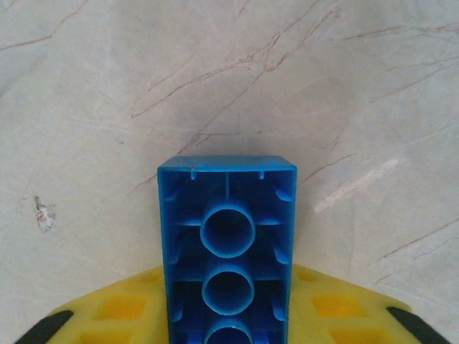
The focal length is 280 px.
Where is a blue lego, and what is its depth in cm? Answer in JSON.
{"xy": [226, 206], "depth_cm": 6.7}
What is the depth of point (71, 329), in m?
0.057
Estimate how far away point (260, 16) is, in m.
0.079
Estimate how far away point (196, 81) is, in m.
0.082
